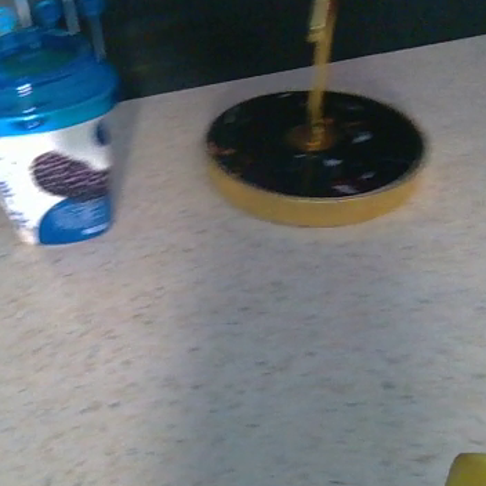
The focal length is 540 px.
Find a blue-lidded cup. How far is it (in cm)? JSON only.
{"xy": [32, 95], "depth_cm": 28.7}
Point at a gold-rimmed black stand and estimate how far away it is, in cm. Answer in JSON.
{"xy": [318, 155], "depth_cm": 36.7}
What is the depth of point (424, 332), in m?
0.278
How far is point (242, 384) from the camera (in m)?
0.266
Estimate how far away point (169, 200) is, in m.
0.380
